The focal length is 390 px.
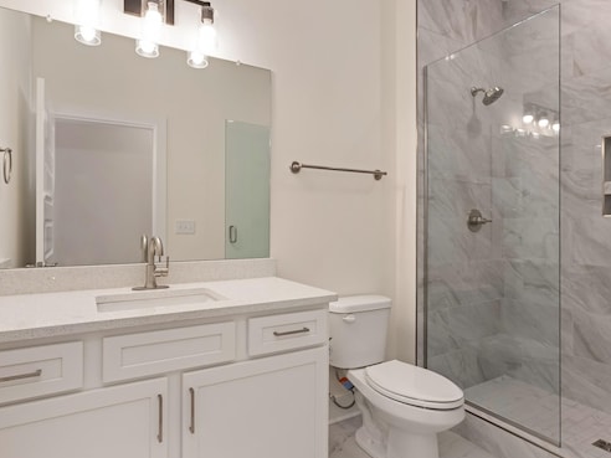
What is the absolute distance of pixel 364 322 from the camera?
2.03 metres

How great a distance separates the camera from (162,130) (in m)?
1.70

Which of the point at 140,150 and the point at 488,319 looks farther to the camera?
the point at 488,319

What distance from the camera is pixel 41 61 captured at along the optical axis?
147 cm

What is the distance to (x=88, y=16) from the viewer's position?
148 centimetres

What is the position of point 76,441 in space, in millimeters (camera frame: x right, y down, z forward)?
(-630, 582, 1061)

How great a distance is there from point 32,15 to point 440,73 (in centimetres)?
199

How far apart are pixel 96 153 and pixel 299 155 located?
3.17 feet

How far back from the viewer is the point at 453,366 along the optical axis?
2.26m

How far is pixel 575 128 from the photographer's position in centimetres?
239

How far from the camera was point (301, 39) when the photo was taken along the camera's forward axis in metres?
2.07

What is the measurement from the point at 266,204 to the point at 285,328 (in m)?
0.74

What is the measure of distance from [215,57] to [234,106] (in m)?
0.23

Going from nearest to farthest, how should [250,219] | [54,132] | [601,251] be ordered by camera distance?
[54,132]
[250,219]
[601,251]

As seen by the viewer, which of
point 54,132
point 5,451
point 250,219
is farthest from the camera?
point 250,219

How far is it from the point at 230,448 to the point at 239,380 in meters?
0.22

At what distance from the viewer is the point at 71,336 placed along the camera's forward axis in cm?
105

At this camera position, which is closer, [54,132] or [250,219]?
[54,132]

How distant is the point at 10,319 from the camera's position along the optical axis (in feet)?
3.49

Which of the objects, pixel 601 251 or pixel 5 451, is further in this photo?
pixel 601 251

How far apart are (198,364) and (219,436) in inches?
10.2

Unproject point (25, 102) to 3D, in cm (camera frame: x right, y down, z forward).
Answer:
(-107, -48, 145)

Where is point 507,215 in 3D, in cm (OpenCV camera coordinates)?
(110, -8, 218)
